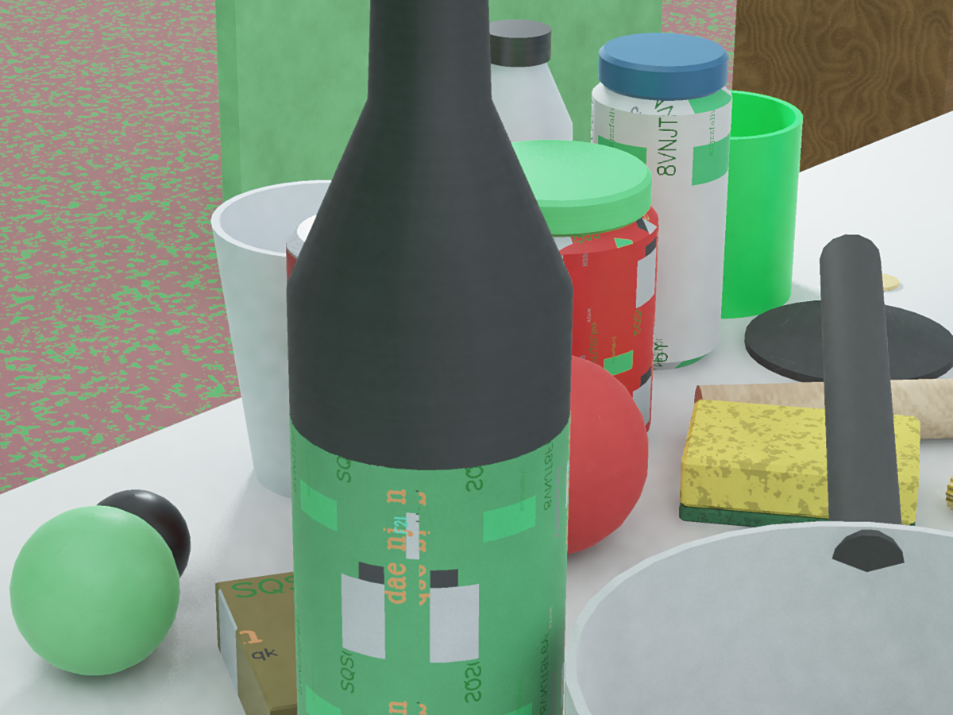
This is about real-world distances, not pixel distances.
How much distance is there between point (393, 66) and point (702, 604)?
7.85 inches

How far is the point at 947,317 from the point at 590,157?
23.7 cm

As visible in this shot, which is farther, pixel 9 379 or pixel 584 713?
pixel 9 379

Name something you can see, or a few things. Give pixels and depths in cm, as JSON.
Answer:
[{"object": "ball", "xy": [94, 590], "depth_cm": 76.1}]

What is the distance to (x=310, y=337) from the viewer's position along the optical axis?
23.66 inches

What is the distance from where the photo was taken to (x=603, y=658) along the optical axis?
65.9 cm

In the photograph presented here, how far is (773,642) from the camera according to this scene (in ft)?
2.309

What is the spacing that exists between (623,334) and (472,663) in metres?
0.315

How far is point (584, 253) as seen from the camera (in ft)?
2.946

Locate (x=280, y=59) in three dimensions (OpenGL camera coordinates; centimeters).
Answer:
(-23.4, 35.5, -279.7)

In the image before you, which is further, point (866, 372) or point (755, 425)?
point (755, 425)

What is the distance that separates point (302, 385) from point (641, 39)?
1.452 ft

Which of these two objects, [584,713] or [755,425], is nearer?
[584,713]

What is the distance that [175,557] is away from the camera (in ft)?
2.706

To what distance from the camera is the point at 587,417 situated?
0.837 metres

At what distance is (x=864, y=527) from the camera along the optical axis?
69.1 cm

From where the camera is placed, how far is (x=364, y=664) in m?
0.627

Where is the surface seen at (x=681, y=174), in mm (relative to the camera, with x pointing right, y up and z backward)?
(87, 77, -990)
